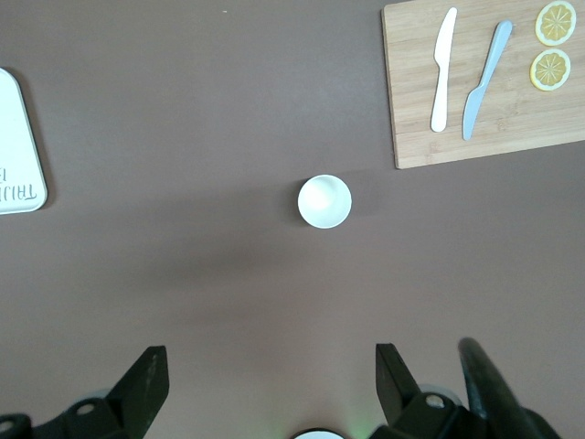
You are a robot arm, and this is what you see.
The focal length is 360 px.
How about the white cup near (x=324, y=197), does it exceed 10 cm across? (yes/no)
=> no
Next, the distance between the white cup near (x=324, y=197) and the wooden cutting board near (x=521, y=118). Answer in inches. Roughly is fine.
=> 13 in
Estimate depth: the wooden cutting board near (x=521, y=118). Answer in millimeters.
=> 545 mm
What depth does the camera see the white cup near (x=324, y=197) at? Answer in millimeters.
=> 560 mm
